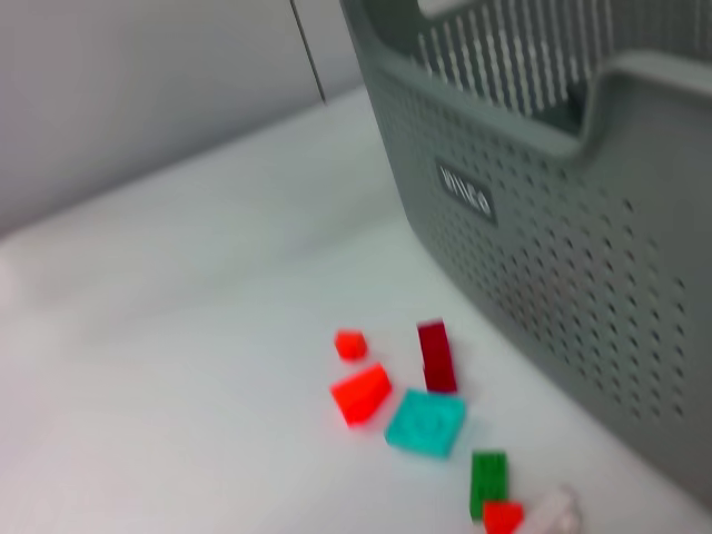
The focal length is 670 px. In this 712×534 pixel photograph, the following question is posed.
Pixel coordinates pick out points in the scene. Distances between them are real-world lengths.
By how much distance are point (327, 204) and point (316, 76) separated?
23.3 cm

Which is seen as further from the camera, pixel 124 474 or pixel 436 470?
pixel 124 474

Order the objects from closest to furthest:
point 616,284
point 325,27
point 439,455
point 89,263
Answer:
1. point 616,284
2. point 439,455
3. point 89,263
4. point 325,27

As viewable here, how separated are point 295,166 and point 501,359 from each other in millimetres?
336

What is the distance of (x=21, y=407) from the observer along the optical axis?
456mm

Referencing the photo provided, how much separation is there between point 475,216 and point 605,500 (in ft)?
0.45

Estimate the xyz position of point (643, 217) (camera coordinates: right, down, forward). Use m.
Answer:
(0.085, -0.016, 0.207)

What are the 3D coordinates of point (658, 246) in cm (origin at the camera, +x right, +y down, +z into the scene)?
(9.1, -0.8, 20.8)

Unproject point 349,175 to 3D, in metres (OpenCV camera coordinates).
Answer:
(-0.011, -0.084, 0.590)

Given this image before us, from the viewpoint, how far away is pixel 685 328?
21.7 centimetres

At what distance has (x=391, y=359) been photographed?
392 millimetres

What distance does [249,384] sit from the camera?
41.0 cm

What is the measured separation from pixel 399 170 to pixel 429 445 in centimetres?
17.3

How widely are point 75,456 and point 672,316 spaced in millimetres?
341

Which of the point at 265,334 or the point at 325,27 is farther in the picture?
the point at 325,27

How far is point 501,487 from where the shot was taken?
299 mm

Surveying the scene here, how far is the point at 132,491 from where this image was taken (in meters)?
0.37

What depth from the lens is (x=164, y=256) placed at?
1.864ft

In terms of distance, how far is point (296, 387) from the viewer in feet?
1.30

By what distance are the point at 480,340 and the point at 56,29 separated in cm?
50.5

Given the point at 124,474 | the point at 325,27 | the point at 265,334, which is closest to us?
the point at 124,474

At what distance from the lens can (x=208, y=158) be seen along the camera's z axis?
708mm

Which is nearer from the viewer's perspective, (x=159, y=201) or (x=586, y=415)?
(x=586, y=415)
